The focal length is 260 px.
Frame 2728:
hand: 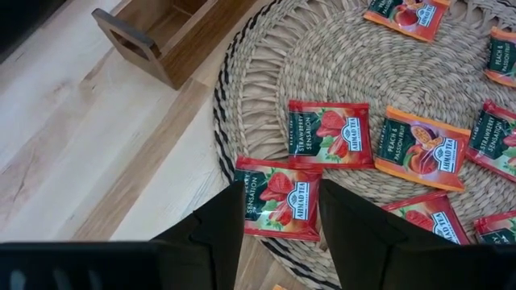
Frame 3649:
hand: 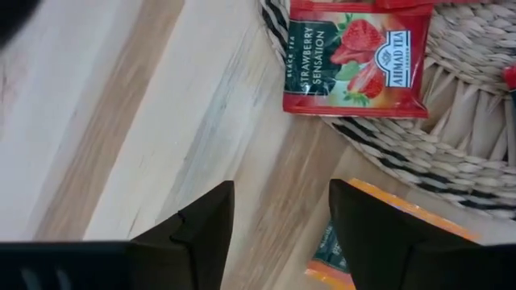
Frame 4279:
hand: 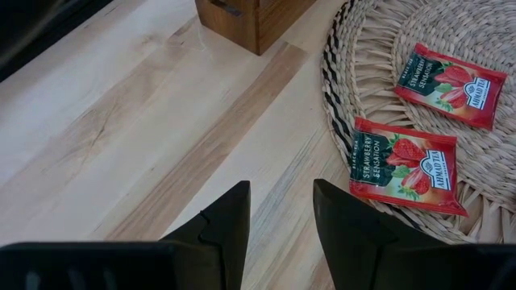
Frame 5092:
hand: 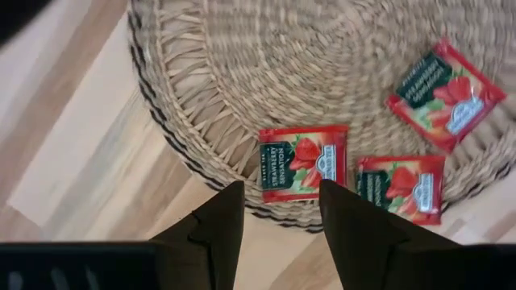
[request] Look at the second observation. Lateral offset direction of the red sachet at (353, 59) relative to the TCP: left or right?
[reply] Right.
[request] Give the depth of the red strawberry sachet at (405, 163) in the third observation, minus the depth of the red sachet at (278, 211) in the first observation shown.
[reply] -3.0 cm.
